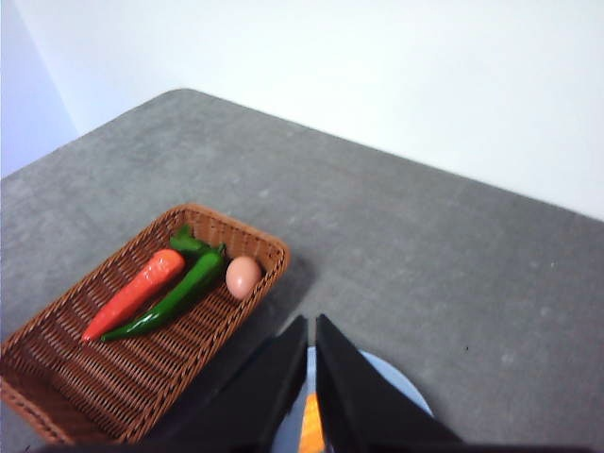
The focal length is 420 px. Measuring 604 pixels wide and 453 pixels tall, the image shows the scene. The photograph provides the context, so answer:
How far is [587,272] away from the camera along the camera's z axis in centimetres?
53.7

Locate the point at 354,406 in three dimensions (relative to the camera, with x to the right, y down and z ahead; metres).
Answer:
(0.008, 0.031, 0.074)

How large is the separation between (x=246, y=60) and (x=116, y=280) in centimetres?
51.4

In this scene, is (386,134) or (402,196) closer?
(402,196)

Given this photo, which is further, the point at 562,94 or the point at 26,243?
the point at 26,243

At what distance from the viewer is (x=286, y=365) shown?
0.089m

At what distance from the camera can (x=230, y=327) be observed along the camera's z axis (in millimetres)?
437

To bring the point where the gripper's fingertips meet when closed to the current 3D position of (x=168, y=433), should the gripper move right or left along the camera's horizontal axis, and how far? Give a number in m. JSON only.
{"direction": "left", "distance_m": 0.139}

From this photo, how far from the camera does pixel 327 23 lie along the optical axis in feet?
2.245

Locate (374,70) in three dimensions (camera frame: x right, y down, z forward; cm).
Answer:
(10.3, -24.8, 68.3)

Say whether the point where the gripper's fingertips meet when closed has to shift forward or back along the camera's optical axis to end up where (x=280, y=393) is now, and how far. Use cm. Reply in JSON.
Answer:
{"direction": "back", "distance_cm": 4.5}

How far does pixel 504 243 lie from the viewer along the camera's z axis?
1.905ft

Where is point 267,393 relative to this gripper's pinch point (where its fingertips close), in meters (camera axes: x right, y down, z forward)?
(-0.009, 0.001, -0.045)

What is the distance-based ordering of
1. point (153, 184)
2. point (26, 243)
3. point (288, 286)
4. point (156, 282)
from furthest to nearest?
point (153, 184)
point (26, 243)
point (288, 286)
point (156, 282)

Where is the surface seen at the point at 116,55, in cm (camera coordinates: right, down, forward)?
(-48.4, -42.7, 107.3)

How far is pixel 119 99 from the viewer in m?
1.200

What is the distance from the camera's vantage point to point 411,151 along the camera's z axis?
73.1 cm

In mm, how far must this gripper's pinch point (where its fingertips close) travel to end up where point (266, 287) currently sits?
357

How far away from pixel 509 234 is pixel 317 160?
33.2cm

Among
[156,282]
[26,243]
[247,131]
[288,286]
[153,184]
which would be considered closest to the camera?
[156,282]

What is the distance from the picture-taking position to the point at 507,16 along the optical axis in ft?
1.734

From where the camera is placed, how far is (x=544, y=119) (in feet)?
1.888

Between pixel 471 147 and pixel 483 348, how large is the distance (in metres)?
0.325

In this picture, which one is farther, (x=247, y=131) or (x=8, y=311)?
(x=247, y=131)

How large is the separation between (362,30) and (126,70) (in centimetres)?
70.0

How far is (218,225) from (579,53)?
0.490 m

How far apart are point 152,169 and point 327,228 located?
353 mm
